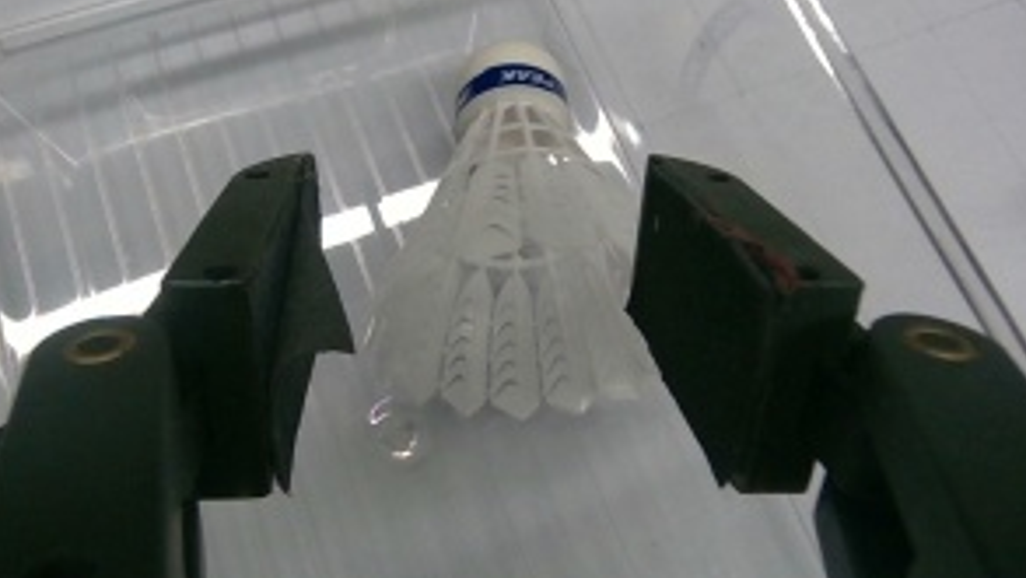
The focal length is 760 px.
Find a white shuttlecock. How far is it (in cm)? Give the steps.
Pixel: (548, 327)
Edge pixels: (477, 53), (515, 416)
Apparent size = sqrt((515 - 477)^2 + (416 - 53)^2) = 365 px
Physical size ≈ 8.0 cm
Depth = focal length * physical size / apparent size = 760 * 8.0 / 365 = 16.7 cm
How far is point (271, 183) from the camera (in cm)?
10.3
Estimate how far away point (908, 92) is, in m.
0.201
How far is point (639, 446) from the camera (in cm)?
17.0
